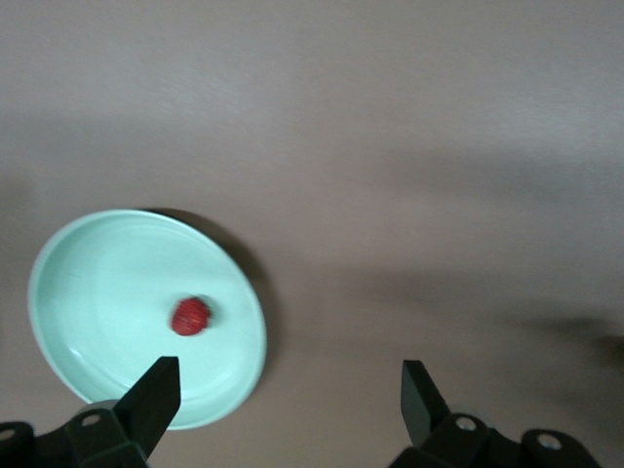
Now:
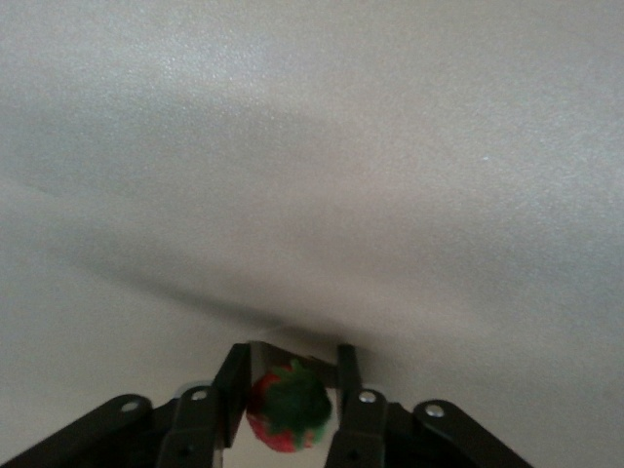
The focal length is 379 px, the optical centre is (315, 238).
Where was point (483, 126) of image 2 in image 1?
out of view
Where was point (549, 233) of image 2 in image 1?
out of view
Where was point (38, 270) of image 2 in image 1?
[424, 340]
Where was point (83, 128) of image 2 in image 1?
[454, 268]
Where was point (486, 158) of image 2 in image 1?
out of view
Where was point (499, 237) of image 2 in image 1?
out of view
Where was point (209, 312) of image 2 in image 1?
[522, 345]
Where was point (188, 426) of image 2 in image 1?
on the gripper
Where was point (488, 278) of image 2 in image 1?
out of view
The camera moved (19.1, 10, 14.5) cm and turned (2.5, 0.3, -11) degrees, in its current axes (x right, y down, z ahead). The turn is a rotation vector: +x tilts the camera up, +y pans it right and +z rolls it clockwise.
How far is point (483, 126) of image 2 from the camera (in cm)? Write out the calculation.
Same point in image 1: out of view, so can't triangulate
Depth by eye ≈ 12.8 cm
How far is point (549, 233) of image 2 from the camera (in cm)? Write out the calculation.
Same point in image 1: out of view, so can't triangulate
Depth by eye ≈ 13.2 cm
